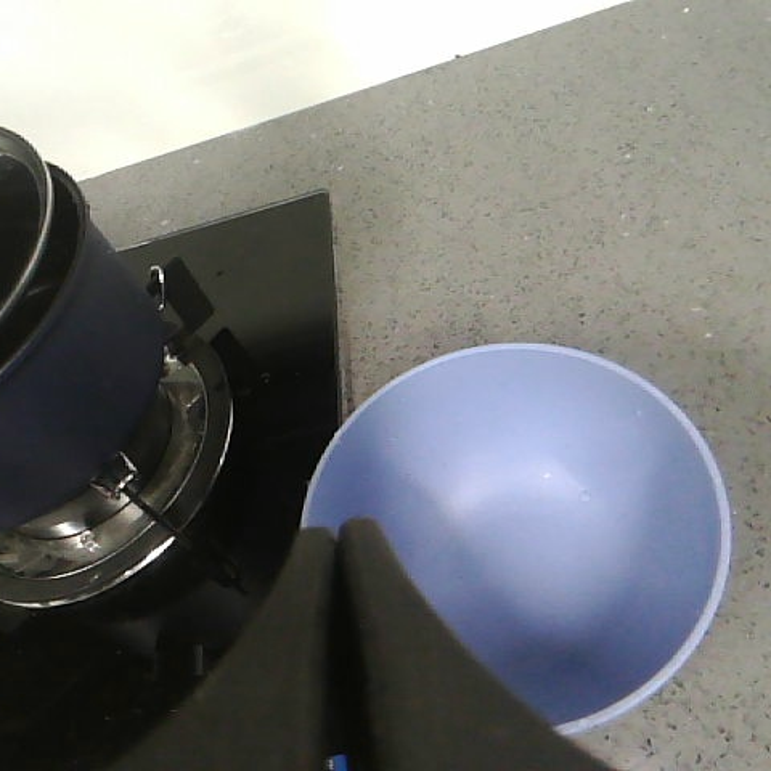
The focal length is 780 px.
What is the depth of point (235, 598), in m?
0.37
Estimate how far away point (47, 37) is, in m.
0.54
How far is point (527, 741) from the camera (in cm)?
6.4
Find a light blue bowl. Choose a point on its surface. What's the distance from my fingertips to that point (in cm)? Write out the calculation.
Where the fingertips would meet: pixel (345, 582), depth: about 11.7 cm
Light blue bowl: pixel (546, 497), depth: about 34.4 cm
Ahead = object depth - fingertip depth = 34.4 - 11.7 = 22.7 cm
Right of the fingertips: about 8.9 cm
Down from the fingertips: about 2.4 cm
Straight-line distance = sqrt(ahead^2 + right^2 + down^2) = sqrt(22.7^2 + 8.9^2 + 2.4^2) = 24.5 cm
